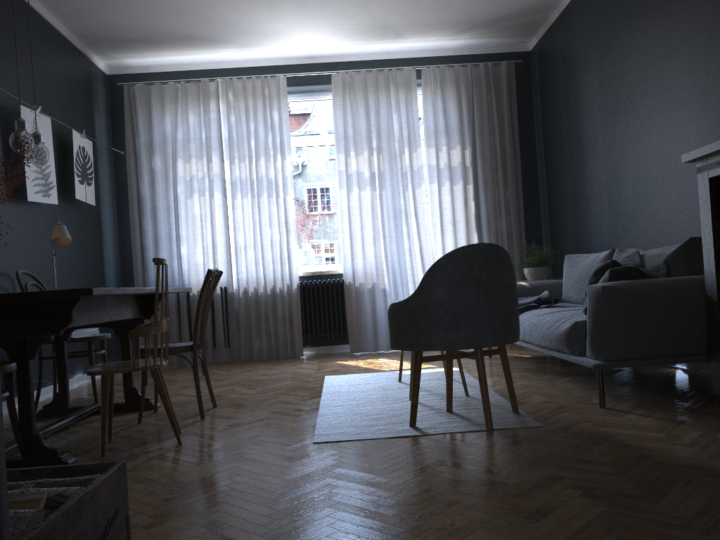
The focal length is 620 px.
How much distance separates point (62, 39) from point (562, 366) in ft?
15.8

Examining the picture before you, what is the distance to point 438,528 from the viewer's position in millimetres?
1667

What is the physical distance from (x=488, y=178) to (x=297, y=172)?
1.96 m

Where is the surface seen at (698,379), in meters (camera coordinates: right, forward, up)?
(1.93, 3.55, -0.57)

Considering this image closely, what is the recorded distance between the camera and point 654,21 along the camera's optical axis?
3.95 metres

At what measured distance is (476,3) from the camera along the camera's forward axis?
5314mm

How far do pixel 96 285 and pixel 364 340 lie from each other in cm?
254

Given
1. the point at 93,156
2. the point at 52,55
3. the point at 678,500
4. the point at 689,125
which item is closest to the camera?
the point at 678,500

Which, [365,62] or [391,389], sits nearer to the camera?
[391,389]

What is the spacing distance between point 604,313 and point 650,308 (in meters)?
0.20

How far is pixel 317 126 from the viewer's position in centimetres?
653

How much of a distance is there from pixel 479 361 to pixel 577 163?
323cm

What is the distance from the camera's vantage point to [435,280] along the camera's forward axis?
8.86ft

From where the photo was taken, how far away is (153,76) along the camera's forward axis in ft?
20.6

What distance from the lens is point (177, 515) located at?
191cm

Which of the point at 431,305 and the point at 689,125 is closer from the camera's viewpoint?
the point at 431,305

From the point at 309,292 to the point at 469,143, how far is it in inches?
85.9

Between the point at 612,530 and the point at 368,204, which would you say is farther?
the point at 368,204

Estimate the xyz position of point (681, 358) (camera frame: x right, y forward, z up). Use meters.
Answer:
(1.52, 2.95, -0.37)

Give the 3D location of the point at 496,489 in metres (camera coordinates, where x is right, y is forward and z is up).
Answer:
(0.42, 1.94, -0.65)

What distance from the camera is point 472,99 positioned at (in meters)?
6.14

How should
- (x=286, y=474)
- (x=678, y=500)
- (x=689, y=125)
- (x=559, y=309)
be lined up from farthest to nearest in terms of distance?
(x=559, y=309) → (x=689, y=125) → (x=286, y=474) → (x=678, y=500)

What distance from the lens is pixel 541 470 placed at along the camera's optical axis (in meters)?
2.10
